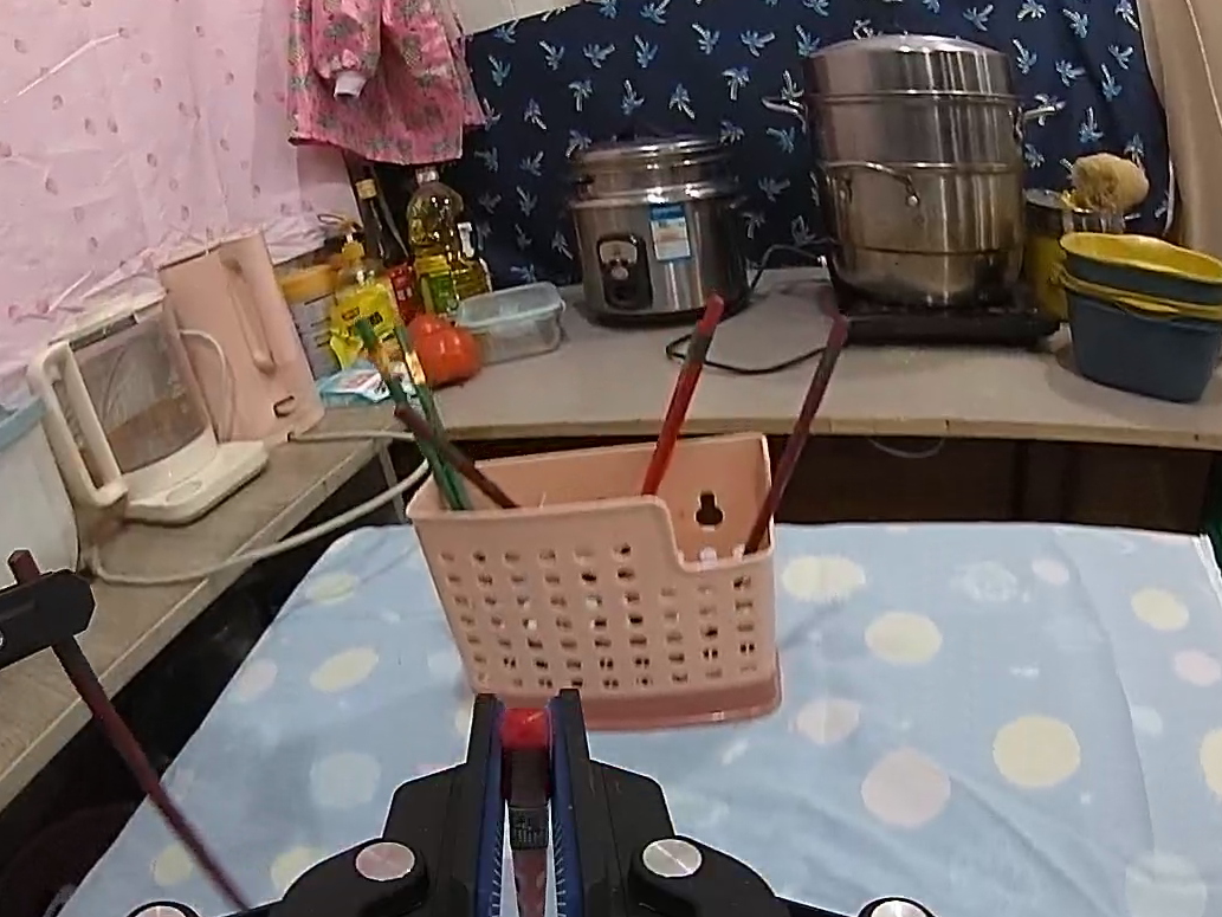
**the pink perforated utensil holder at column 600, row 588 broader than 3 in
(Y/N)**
Y

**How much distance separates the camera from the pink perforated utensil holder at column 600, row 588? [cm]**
36.9 cm

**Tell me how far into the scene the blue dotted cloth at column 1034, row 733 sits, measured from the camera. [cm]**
32.0 cm

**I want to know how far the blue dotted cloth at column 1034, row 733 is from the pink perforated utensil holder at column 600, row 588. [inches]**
10.1 in

